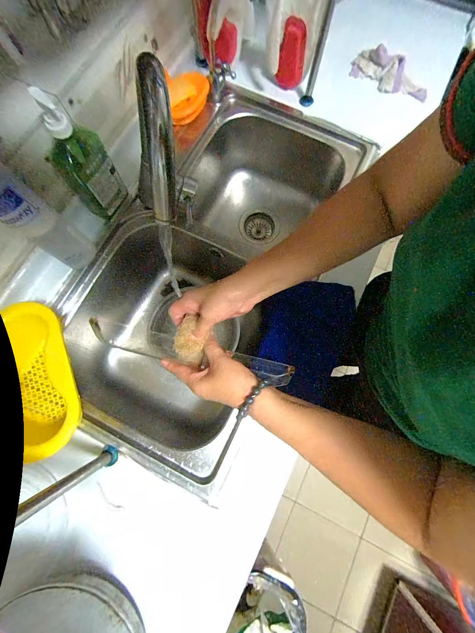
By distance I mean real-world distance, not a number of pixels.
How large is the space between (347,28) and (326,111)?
22.0cm

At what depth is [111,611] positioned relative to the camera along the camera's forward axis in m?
0.33

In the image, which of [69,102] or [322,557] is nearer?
[69,102]

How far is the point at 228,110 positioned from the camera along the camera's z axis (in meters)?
0.59

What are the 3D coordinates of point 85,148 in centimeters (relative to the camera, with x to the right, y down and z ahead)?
(-23.5, -26.0, 40.0)

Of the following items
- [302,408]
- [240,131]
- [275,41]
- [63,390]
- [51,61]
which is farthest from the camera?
[240,131]

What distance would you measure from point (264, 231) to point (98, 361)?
554mm

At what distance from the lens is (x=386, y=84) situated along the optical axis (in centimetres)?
59.0

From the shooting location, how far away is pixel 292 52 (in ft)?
1.66

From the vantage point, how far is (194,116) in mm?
559

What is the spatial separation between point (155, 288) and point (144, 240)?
147 mm

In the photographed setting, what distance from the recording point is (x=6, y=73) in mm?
394

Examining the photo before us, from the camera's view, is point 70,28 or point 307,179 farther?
point 307,179

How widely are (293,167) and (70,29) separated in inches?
19.87

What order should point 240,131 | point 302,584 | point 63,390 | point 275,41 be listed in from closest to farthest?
point 63,390 < point 275,41 < point 240,131 < point 302,584

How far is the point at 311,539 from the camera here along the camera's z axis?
3.764 feet

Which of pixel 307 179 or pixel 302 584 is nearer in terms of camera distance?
pixel 307 179

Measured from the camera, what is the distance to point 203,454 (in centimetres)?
42.7

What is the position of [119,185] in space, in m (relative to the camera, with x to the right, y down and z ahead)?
(-0.226, -0.251, 0.494)

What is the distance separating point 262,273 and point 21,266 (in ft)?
1.39

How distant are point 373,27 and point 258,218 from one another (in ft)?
1.94

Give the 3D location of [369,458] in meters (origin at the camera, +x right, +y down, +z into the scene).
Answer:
(0.135, 0.146, 0.264)

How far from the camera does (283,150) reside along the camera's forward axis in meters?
0.65
